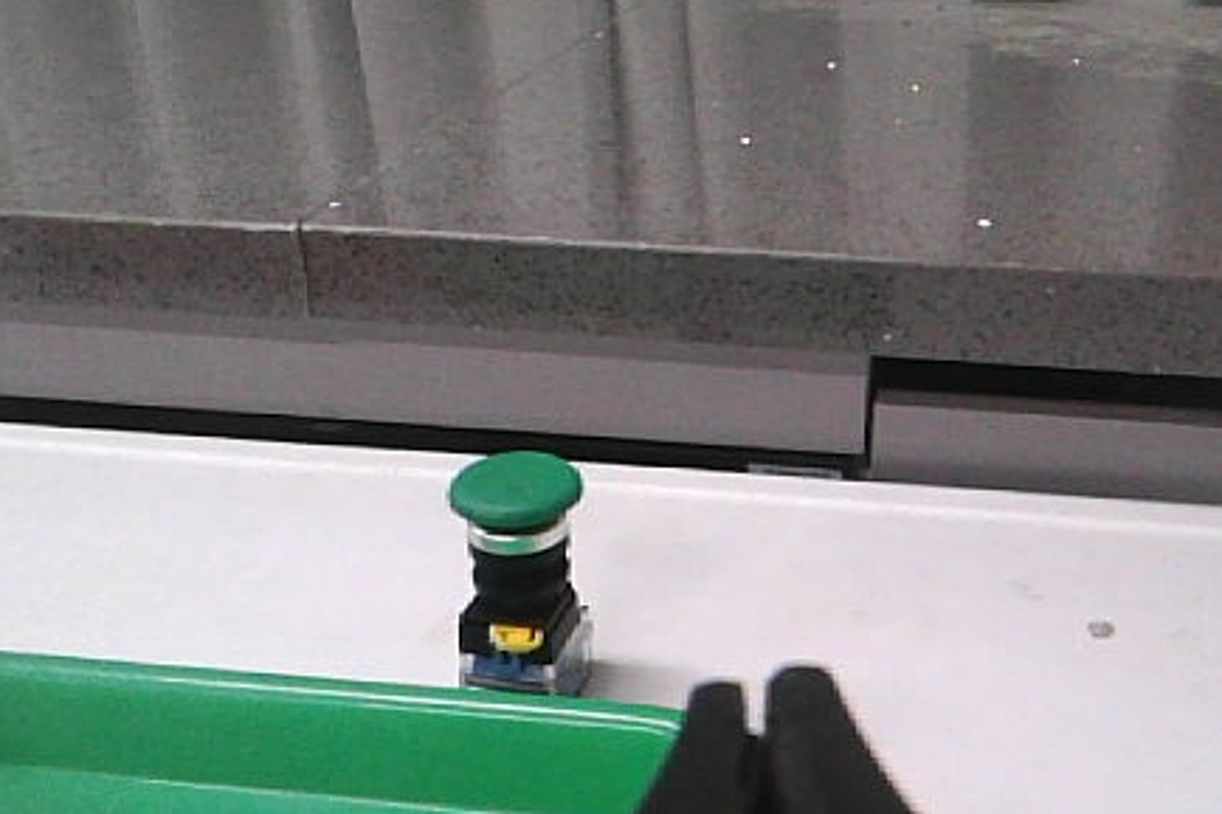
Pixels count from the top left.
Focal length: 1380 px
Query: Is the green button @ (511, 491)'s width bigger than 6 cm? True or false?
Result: false
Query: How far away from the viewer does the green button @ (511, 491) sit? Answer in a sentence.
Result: I'd say 39.1 cm.
